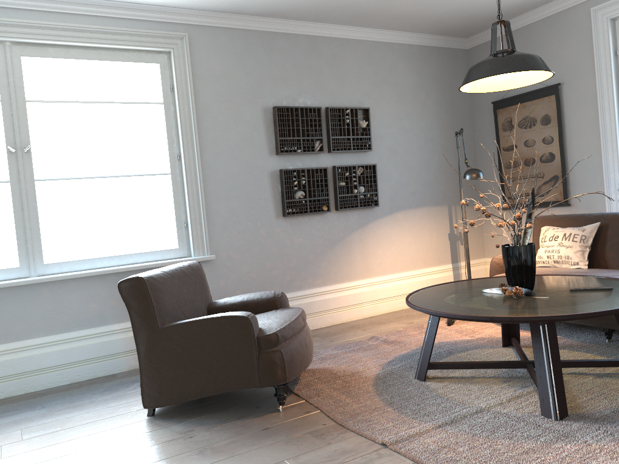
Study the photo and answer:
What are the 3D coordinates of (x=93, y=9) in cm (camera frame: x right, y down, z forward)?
(-159, -164, 394)

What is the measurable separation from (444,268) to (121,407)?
357 cm

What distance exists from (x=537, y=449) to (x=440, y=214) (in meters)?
3.65

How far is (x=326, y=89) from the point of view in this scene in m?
4.97

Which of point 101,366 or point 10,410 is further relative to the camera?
point 101,366

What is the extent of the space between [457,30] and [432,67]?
0.43 metres

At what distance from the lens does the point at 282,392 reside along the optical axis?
2.90 metres

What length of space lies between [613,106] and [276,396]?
3.76 metres

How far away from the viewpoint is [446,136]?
570cm

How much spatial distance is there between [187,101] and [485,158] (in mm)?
3267

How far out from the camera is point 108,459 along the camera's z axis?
8.21 feet

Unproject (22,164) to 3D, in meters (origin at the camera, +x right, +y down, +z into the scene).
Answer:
(-2.01, -0.47, 3.76)

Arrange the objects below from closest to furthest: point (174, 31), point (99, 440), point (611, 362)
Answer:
point (99, 440), point (611, 362), point (174, 31)

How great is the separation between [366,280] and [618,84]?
2.76 meters

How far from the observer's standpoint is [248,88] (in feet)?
15.0

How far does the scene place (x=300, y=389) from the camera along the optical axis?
3176 millimetres

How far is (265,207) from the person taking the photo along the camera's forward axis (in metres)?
4.65

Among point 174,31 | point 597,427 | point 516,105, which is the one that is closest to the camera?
point 597,427

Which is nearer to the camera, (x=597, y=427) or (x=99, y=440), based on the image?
(x=597, y=427)

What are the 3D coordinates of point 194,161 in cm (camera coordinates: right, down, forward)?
(-93, -56, 432)

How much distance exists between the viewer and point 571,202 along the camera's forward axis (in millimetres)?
5004

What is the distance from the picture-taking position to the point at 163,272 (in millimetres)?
3158

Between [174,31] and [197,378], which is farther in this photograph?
[174,31]
